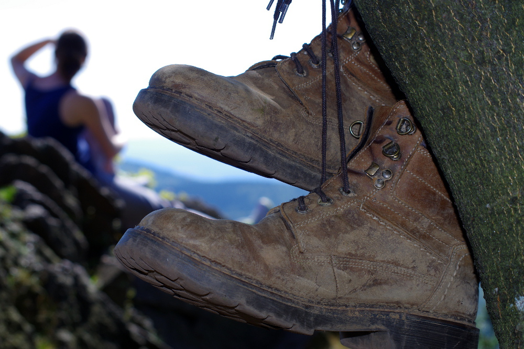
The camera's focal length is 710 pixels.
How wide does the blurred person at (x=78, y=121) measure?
Approximately 35.2 cm.
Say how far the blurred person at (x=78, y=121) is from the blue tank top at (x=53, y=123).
Just about 15.2 cm.
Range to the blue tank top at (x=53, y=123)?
Depth: 310.4 cm.
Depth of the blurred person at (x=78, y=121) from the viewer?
302.6 cm or so.
